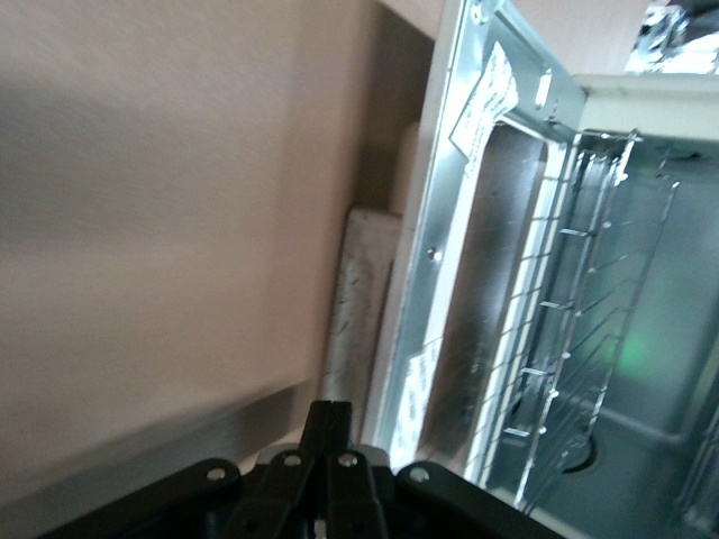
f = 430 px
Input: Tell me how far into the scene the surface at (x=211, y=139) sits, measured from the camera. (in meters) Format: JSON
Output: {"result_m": 0.11}
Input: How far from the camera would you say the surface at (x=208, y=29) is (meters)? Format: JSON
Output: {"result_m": 0.10}
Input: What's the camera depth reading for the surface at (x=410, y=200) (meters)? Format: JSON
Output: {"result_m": 0.14}
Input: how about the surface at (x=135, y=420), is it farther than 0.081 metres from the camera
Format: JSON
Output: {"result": true}
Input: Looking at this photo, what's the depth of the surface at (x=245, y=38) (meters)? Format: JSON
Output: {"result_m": 0.11}
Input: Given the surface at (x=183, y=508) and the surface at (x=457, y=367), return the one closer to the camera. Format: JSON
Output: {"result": "surface at (x=183, y=508)"}
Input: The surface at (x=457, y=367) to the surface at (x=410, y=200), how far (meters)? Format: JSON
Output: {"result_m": 0.15}
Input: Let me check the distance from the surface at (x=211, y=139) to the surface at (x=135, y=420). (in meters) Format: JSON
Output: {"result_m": 0.08}
